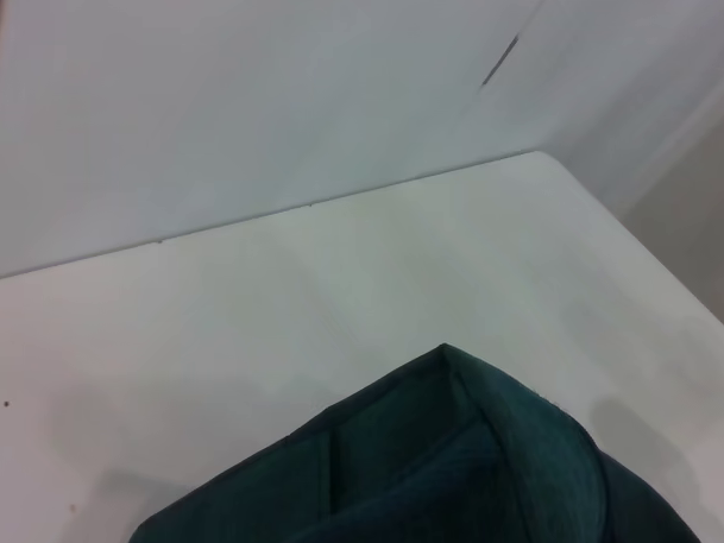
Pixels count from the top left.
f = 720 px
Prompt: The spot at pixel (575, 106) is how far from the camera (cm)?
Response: Approximately 75.8 cm.

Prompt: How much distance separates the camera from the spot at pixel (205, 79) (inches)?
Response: Approximately 13.8 in.

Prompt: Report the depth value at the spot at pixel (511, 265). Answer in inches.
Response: Approximately 24.5 in.

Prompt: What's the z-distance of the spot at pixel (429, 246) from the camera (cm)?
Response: Approximately 58.2 cm.

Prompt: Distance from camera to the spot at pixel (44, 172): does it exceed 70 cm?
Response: Nope.

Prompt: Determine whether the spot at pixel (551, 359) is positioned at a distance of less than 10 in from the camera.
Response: Nope.

